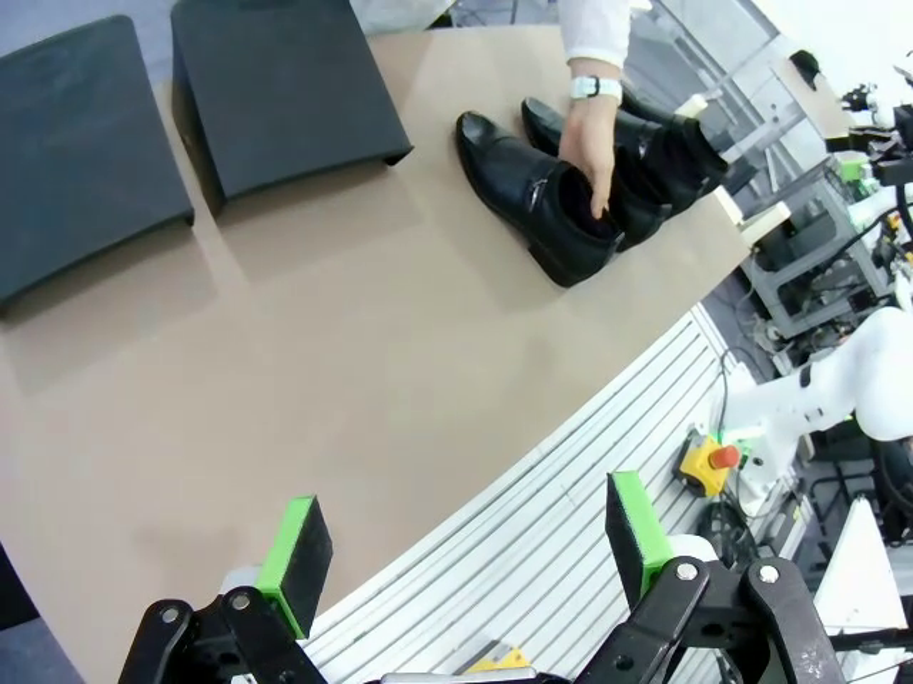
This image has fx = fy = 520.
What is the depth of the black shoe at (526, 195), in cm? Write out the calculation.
Actual span ≈ 10.1 cm
Opposite edges: (502, 217), (565, 162)
Span in pixels = √((565 - 502)² + (217 - 162)²) = 84 px
Depth = focal length × actual span / span in pixels = 520 × 10.1 / 84 = 62.5 cm
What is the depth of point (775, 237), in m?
2.38
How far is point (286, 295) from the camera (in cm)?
48.7
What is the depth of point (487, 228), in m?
0.62
